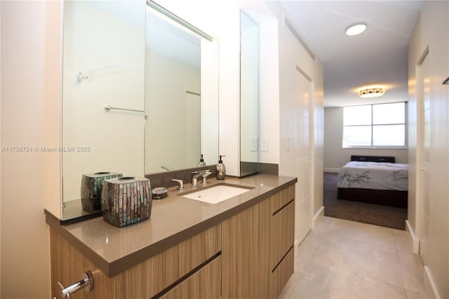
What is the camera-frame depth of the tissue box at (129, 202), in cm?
75.8
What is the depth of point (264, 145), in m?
1.896
